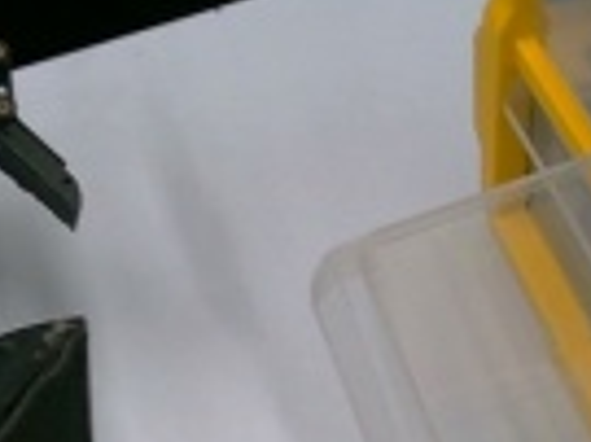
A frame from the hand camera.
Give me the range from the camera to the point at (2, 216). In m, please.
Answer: 0.487
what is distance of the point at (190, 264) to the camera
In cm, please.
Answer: 45.6
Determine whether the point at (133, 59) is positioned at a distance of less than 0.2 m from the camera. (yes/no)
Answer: no
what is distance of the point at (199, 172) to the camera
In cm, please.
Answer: 49.1
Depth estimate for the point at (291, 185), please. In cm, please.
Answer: 47.9
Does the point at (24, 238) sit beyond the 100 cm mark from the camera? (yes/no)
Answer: no
